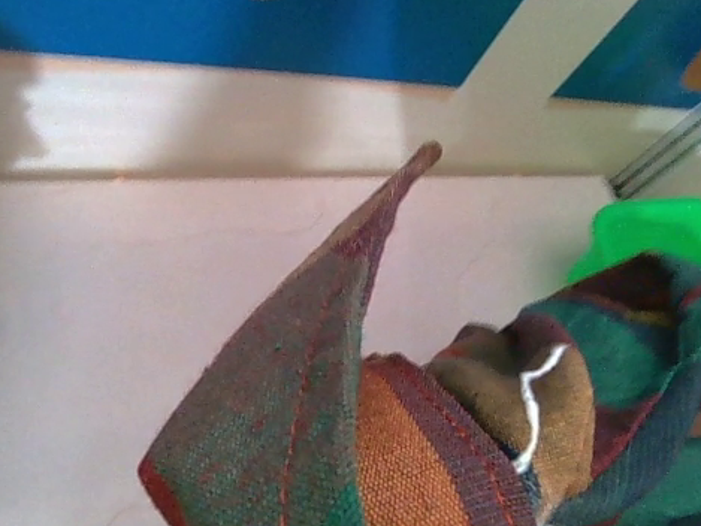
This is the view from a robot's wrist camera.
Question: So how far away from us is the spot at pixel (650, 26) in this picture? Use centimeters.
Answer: Approximately 60.1 centimeters.

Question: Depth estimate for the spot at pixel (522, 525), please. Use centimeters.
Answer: Its depth is about 6.5 centimeters.

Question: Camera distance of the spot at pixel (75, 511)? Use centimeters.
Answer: About 39.1 centimeters.

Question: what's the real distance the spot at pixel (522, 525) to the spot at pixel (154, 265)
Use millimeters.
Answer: About 487 millimeters apart.

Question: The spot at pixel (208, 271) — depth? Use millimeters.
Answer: I'd estimate 530 millimeters.

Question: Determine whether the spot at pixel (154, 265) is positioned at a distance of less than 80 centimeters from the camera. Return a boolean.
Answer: true

